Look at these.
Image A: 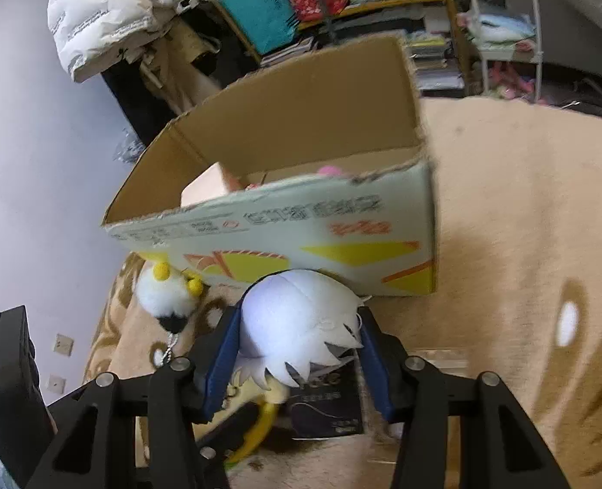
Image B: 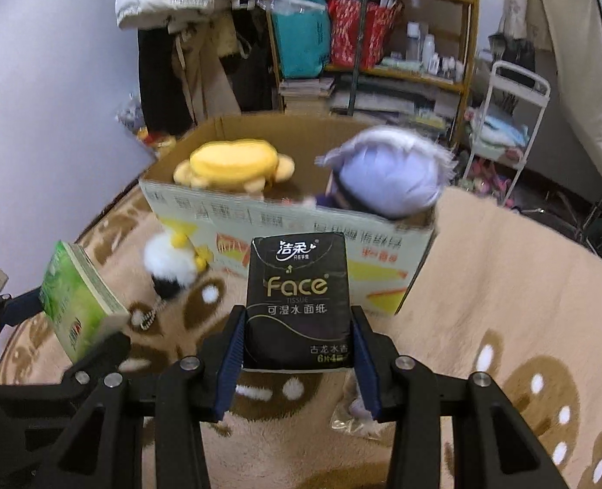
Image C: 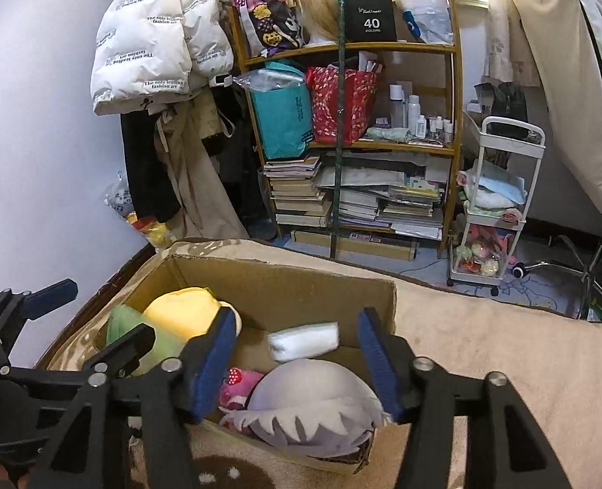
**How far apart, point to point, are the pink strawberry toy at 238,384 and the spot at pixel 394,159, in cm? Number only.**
83.7

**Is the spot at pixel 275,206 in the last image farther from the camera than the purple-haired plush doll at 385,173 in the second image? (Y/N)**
Y.

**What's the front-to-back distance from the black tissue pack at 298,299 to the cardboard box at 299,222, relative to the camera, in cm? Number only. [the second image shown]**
6.4

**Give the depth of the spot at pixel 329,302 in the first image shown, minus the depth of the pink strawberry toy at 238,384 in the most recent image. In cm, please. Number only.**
-9.3

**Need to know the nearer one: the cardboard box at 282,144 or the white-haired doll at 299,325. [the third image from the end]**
white-haired doll

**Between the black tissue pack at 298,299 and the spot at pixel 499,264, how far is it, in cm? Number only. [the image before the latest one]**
27.4

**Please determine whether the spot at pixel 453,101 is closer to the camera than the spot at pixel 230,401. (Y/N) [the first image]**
N.

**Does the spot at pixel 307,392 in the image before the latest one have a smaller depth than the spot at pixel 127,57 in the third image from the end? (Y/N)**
Y.

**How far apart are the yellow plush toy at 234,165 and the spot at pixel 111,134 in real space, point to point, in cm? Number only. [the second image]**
105.1

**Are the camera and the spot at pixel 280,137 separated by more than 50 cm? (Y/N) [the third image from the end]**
N.

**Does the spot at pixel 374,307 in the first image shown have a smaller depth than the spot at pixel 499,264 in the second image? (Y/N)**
Y.

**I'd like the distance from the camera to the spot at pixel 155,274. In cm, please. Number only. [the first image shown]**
20.5

